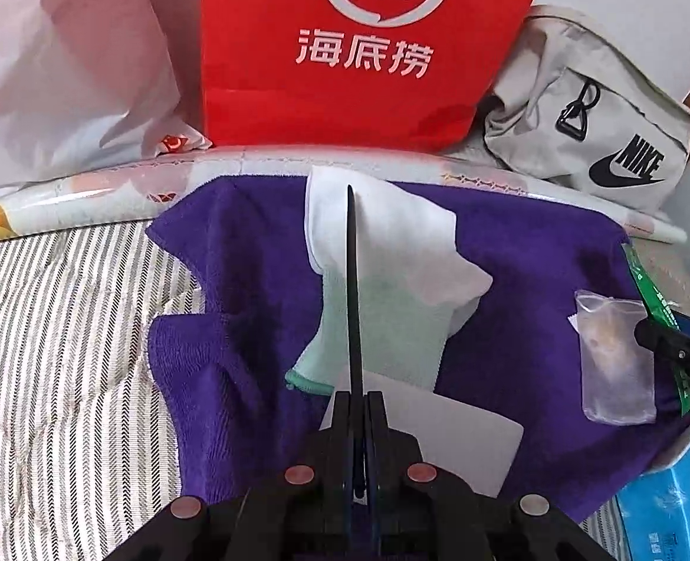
- viewer distance to the surface at (x=577, y=119) (centimeters): 26
- the surface at (x=337, y=452)-to-surface at (x=128, y=82) depth gap (centimeters): 10
- the surface at (x=306, y=339) distance from lens (centimeters): 18
- estimated depth of the surface at (x=144, y=173) (centimeters): 19
- viewer distance to the surface at (x=217, y=33) (centimeters): 19
- camera-to-surface at (x=253, y=353) distance (centimeters): 15
